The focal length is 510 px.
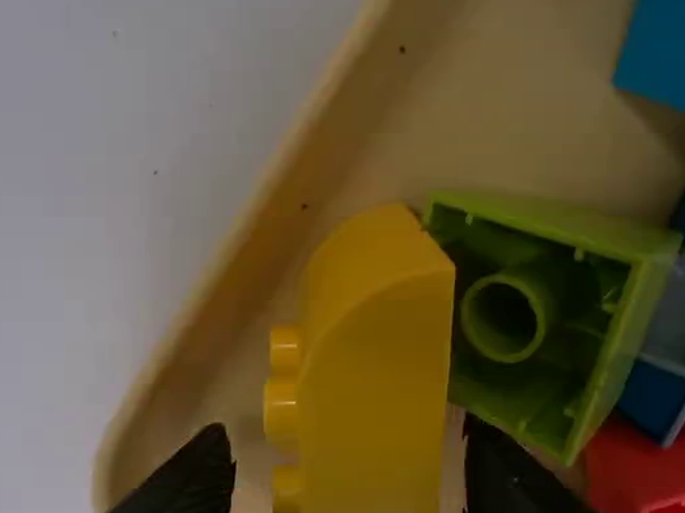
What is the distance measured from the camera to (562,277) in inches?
3.03

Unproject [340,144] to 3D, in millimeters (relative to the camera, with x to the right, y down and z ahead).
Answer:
(0, -18, 83)

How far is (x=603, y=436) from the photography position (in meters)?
0.10

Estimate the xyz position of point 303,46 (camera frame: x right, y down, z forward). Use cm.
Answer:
(-0.6, -3.3, 8.1)

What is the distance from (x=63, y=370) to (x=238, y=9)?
73 millimetres

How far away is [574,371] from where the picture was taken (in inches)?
3.18

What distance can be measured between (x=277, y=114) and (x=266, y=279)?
0.03 meters

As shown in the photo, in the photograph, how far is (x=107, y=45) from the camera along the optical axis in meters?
0.08

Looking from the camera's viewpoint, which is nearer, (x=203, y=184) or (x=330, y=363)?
(x=330, y=363)

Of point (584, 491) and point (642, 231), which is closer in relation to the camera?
point (642, 231)

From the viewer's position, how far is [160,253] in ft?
0.30

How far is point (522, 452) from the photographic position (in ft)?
0.25

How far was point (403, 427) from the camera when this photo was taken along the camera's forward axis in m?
0.07

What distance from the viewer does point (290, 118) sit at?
3.31 inches

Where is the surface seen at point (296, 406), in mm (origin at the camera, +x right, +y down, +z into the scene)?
(-6, 20, 69)

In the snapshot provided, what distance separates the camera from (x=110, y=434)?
0.09m

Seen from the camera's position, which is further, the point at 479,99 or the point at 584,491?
the point at 584,491

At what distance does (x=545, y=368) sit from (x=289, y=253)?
1.85 inches

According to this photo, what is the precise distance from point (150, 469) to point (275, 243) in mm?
53

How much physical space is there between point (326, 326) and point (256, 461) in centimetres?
5.7

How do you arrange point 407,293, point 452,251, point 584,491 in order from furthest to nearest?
point 584,491, point 452,251, point 407,293

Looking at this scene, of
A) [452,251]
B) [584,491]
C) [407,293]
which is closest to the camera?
[407,293]
